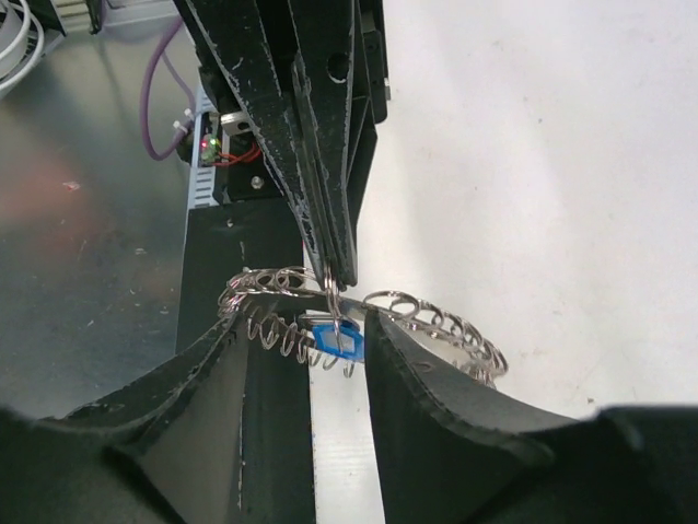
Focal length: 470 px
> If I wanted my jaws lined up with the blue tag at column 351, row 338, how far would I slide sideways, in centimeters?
The lateral shift required before the jaws line up with the blue tag at column 351, row 338 is 1.9cm to the right.
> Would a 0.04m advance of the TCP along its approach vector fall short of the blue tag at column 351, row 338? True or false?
False.
